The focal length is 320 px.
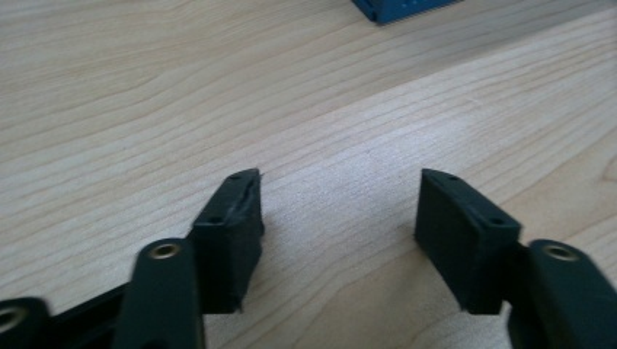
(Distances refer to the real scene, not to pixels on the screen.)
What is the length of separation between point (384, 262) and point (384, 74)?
0.087m

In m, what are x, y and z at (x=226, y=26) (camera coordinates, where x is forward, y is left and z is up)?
(0.164, 0.043, 0.077)

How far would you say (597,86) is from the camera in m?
0.141

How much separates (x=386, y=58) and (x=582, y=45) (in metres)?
0.098

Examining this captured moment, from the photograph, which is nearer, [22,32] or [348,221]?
[348,221]

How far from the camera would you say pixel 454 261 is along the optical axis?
0.244 feet

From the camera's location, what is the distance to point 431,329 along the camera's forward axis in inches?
3.69

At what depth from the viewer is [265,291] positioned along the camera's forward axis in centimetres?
9.9

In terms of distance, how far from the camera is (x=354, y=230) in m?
0.109

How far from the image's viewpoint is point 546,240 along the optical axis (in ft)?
0.215

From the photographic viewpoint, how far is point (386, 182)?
0.118 m

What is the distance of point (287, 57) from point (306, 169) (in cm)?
6.4

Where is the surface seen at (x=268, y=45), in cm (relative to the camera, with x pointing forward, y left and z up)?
(15.6, 2.0, 6.4)

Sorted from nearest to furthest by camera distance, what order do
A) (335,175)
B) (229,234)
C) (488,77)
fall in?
(229,234) → (335,175) → (488,77)

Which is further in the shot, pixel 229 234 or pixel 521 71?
pixel 521 71

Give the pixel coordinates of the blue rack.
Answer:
(403,10)

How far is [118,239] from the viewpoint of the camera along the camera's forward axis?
10.8cm

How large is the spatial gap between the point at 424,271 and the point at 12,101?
0.612 ft
